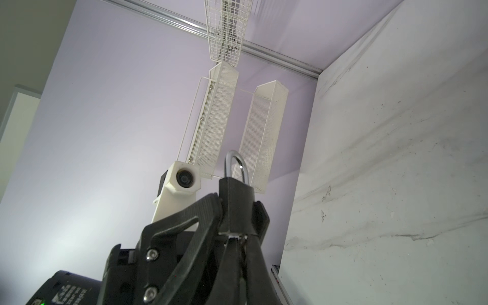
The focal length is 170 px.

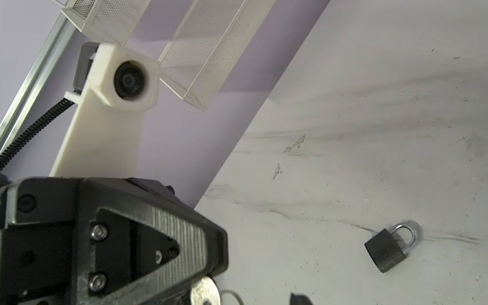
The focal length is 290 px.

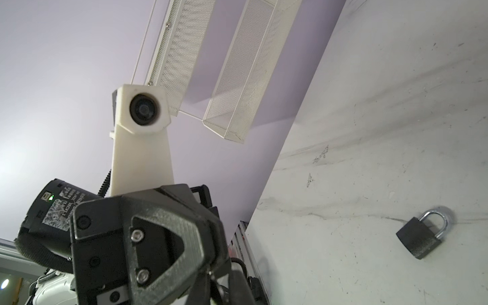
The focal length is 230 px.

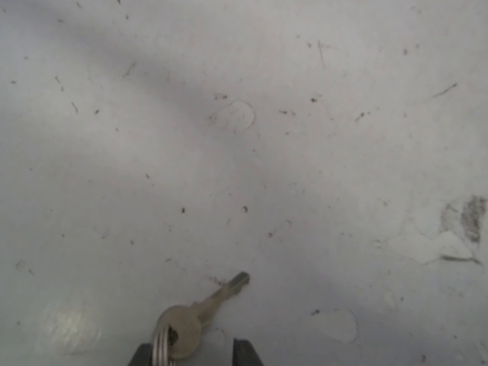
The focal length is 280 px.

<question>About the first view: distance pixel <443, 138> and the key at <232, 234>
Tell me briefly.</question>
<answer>~324 millimetres</answer>
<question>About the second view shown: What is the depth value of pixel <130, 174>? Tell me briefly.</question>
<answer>Roughly 181 millimetres.</answer>
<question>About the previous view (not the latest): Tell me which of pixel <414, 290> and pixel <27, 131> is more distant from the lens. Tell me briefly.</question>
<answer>Pixel <27, 131>.</answer>
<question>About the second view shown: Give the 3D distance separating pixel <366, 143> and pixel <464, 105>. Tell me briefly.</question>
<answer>Roughly 110 millimetres.</answer>
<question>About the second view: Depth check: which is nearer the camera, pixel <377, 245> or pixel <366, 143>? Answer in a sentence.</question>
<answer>Pixel <377, 245> is in front.</answer>
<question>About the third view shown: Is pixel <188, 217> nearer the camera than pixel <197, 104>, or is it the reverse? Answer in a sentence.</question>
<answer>Pixel <188, 217> is closer.</answer>
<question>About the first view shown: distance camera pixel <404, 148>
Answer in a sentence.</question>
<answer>The camera is 285 millimetres from pixel <404, 148>.</answer>
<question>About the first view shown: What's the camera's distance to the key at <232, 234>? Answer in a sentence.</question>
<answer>The camera is 92 millimetres from the key at <232, 234>.</answer>
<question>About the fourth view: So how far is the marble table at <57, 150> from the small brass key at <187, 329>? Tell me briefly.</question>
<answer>About 79 millimetres apart.</answer>
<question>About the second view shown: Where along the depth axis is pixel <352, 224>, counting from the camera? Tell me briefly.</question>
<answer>359 millimetres from the camera.</answer>
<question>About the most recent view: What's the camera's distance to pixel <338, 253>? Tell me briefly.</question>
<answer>Looks like 116 millimetres.</answer>
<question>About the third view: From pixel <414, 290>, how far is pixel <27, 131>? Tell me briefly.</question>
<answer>810 millimetres</answer>
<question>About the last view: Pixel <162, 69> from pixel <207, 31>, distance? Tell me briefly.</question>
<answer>approx 25 millimetres</answer>
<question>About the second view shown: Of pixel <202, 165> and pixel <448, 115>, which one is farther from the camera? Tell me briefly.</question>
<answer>Looks like pixel <202, 165>.</answer>
